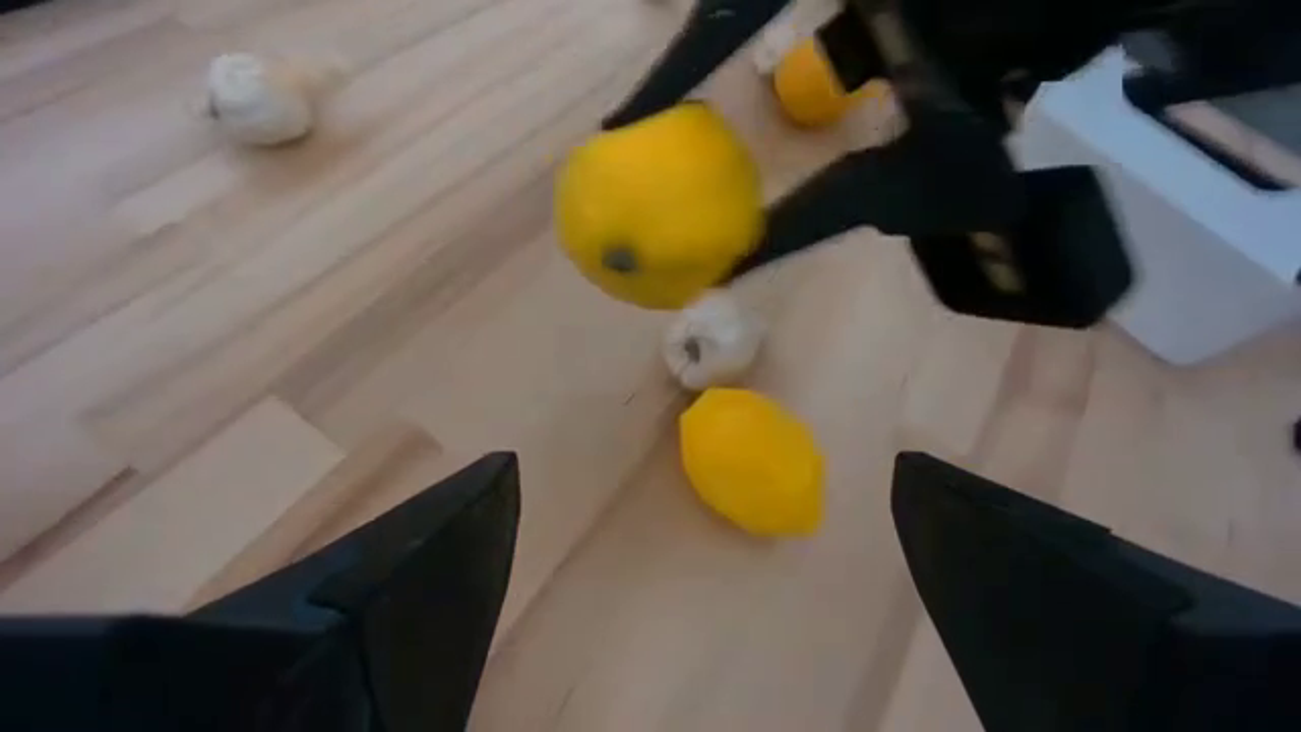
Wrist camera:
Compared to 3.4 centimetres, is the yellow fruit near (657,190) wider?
Yes.

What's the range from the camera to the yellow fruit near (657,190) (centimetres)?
14.0 centimetres.

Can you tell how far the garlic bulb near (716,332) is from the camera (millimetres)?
287 millimetres.

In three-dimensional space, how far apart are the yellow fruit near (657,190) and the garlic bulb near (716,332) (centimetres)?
15.2 centimetres.

